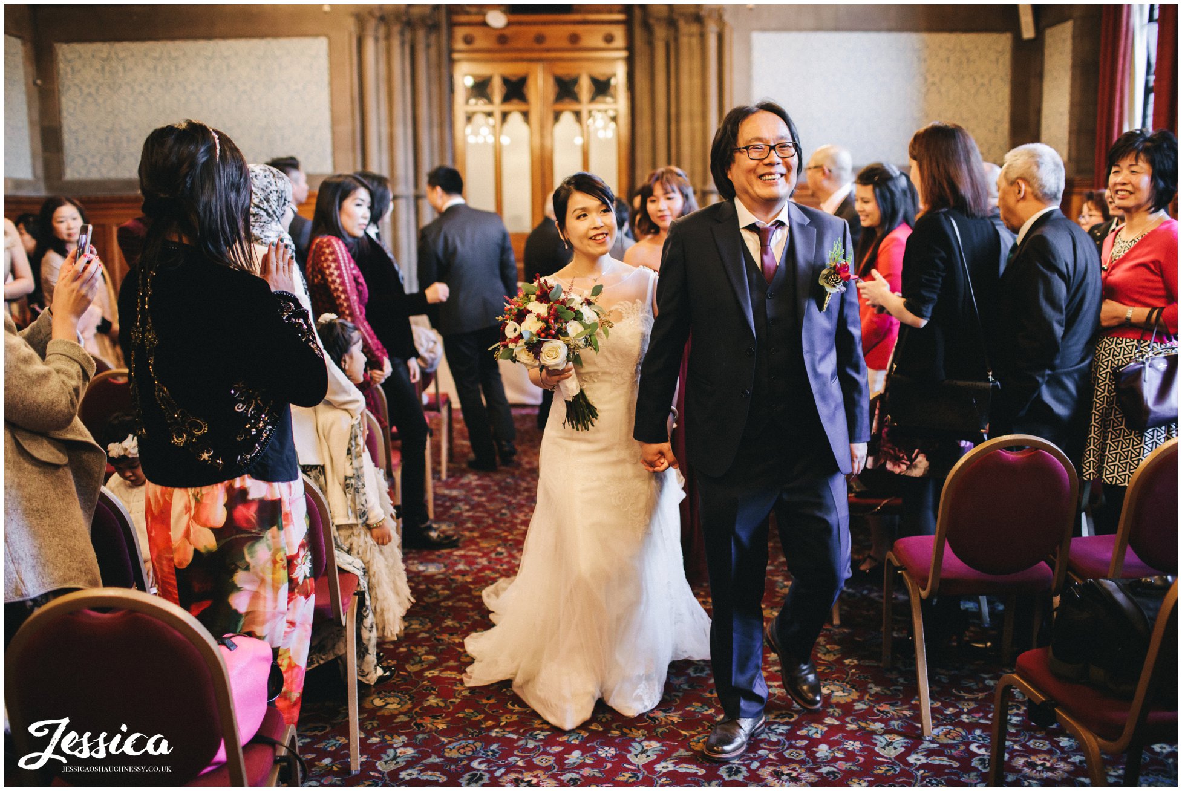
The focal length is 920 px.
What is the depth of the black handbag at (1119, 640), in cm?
195.9
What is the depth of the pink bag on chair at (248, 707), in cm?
184.3
